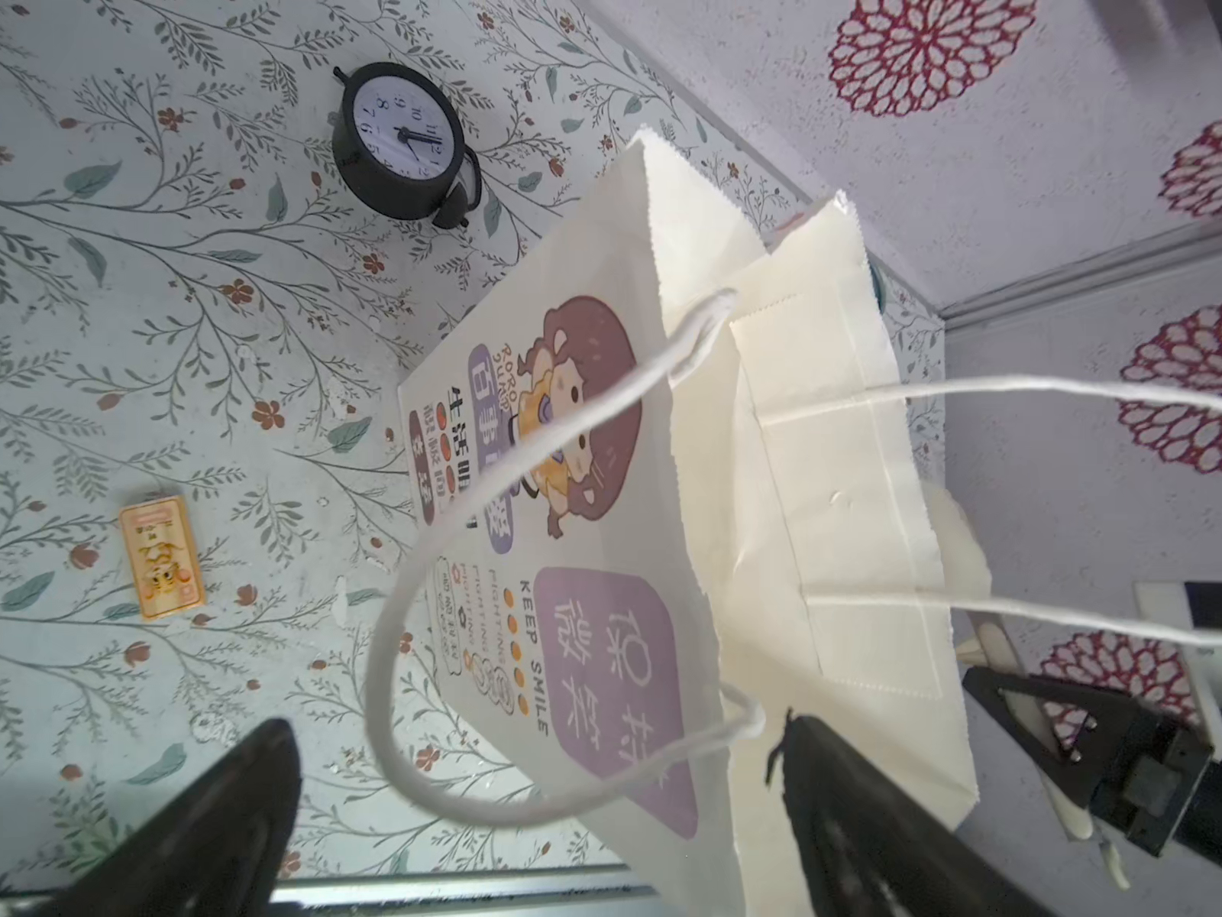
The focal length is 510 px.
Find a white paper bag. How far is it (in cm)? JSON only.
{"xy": [622, 581], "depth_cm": 16.5}
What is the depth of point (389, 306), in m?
0.38
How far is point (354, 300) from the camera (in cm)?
36.3
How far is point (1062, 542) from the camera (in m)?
0.68
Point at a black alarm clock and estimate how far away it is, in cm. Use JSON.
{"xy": [403, 157], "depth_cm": 36.1}
